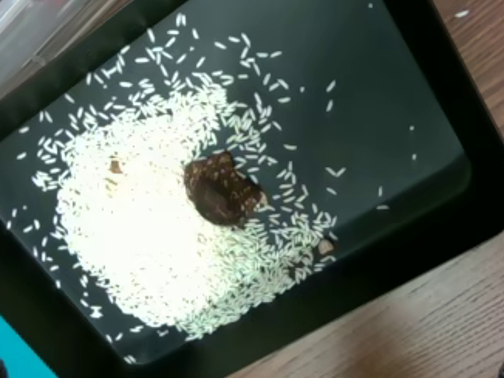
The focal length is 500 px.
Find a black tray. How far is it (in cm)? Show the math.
Location: (450, 197)
Endpoints: (121, 11), (292, 340)
Size in pixels = √((292 - 121)² + (340 - 11)²) = 371 px
Real size ≈ 19.7 cm
Distance = focal length × real size / size in pixels = 500 × 19.7 / 371 = 26.5 cm
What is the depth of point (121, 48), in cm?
26.2
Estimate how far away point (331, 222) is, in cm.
28.9
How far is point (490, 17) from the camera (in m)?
0.250
